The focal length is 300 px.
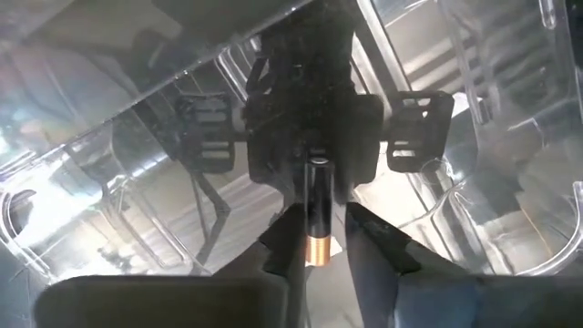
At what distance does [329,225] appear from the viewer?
0.105 metres

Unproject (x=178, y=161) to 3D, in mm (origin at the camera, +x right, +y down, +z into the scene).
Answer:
(-45, -2, 114)

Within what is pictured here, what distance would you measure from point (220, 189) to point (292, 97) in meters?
0.046

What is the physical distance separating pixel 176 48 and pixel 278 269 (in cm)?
8.1

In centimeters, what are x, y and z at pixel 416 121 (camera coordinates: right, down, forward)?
(4.4, -1.7, 10.5)

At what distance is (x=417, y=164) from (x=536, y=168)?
0.047 metres

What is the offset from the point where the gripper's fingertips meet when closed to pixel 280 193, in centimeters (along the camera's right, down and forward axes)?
(-1.6, -0.8, 0.7)

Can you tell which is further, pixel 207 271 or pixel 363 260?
pixel 207 271

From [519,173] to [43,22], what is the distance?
17.9 centimetres

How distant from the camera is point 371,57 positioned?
98 mm

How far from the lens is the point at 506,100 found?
104 mm

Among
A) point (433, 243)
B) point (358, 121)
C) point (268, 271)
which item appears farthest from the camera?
point (433, 243)

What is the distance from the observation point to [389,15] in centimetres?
9.4

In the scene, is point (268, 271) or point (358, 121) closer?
point (268, 271)

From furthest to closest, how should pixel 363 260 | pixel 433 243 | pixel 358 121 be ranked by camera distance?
pixel 433 243, pixel 358 121, pixel 363 260

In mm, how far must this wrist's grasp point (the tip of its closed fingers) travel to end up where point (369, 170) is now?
25

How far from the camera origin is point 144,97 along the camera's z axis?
10.5 cm

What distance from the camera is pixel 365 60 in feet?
0.323

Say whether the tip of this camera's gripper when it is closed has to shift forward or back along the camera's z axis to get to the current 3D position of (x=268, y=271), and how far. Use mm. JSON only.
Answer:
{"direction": "back", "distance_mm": 49}

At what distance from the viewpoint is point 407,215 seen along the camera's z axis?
0.121 meters

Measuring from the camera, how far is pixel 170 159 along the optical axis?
114 mm

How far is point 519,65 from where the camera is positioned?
0.325 feet

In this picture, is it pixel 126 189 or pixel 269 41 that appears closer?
pixel 269 41

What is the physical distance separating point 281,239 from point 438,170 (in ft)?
0.234

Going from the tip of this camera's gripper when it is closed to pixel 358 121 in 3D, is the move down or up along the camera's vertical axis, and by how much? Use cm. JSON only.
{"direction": "up", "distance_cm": 3.5}

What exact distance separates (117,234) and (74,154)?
38 mm

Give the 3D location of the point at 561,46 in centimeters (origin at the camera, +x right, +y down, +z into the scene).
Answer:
(8.8, -4.0, 9.6)
